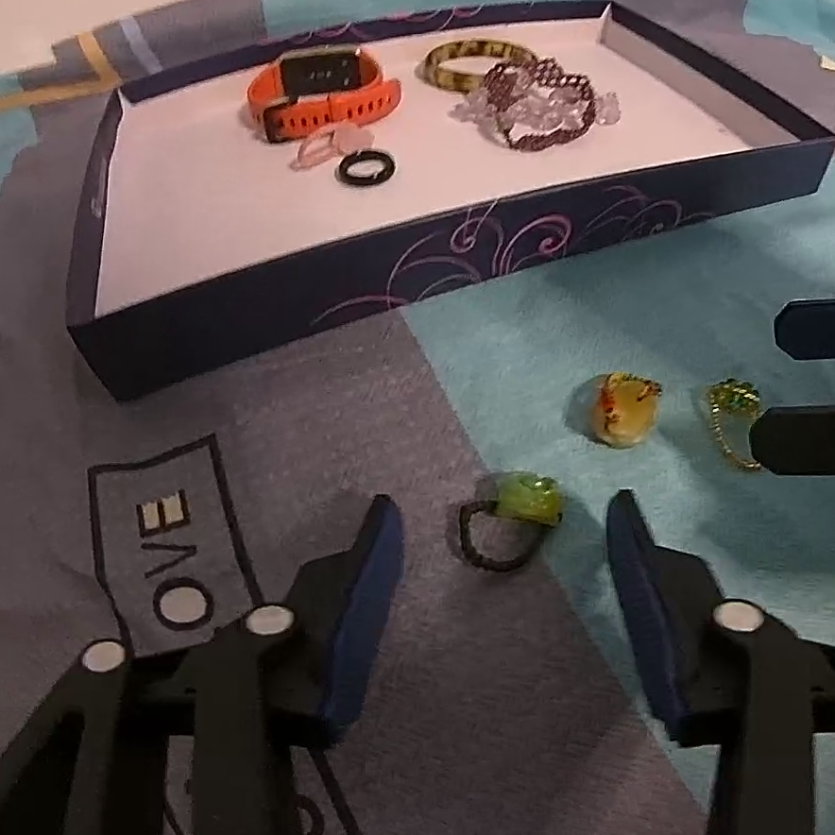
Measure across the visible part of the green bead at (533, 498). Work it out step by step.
True size: about 1.6 cm
Edge pixels: (497, 492), (564, 504)
Apparent size = sqrt((564 - 497)^2 + (504 - 492)^2) = 68 px
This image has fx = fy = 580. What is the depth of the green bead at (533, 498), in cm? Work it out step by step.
Depth = focal length * true size / apparent size = 580 * 1.6 / 68 = 13.6 cm
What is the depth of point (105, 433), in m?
0.136
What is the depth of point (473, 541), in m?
0.129
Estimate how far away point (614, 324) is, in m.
0.174
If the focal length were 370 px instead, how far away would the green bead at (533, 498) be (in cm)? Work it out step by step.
Depth = focal length * true size / apparent size = 370 * 1.6 / 68 = 8.7 cm
